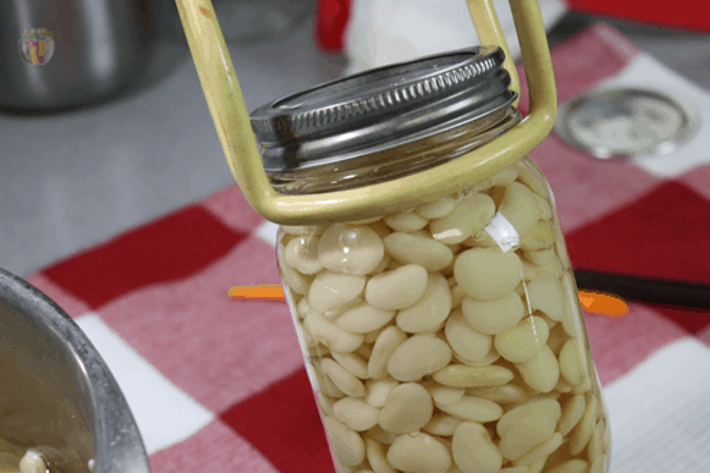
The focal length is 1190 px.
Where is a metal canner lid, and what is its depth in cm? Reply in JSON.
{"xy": [383, 107], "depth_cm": 32.0}
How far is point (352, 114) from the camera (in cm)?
32.0
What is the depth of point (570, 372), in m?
0.35
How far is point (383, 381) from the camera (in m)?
0.34
